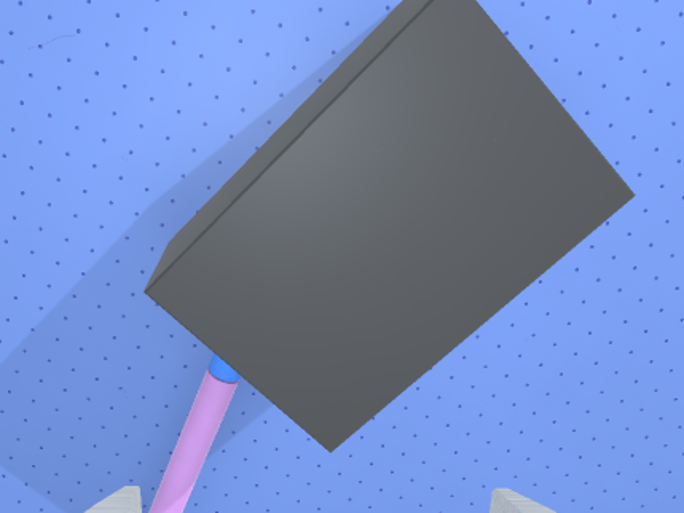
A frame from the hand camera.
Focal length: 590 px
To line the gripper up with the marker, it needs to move 0.042m to the left.
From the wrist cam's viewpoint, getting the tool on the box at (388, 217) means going up.
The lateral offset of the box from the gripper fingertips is 0.025m to the right.
